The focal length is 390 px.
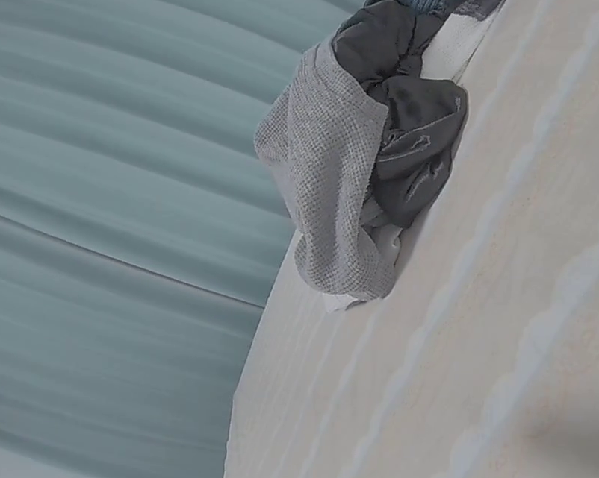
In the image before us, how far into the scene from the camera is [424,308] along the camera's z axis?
212 mm

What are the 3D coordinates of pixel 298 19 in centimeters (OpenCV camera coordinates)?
(-4.3, -77.0, 133.5)

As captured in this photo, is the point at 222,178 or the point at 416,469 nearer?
the point at 416,469

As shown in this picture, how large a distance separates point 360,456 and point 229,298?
153.7 centimetres

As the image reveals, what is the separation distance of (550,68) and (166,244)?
1621mm

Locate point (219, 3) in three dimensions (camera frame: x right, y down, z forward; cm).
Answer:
(-32.1, -81.5, 132.8)

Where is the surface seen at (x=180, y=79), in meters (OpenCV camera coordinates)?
(-0.448, -0.570, 1.425)

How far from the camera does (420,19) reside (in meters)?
0.32

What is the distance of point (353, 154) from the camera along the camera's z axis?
0.26 m

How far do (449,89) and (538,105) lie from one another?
124 mm

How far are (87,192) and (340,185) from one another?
1.59 m

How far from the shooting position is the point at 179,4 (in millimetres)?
1329

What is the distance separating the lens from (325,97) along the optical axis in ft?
0.89

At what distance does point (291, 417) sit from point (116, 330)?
1605 millimetres

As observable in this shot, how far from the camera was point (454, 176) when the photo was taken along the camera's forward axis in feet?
0.79

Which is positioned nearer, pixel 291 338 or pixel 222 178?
pixel 291 338

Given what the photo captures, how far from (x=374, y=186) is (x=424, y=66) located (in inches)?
5.17

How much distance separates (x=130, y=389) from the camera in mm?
1930

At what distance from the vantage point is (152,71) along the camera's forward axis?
141.4cm

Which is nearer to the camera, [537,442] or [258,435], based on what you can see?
[537,442]

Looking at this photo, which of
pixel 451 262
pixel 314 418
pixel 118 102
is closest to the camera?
pixel 451 262

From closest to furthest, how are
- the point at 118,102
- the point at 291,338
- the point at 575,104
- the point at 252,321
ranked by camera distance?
the point at 575,104, the point at 291,338, the point at 118,102, the point at 252,321

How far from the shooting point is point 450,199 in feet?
0.76
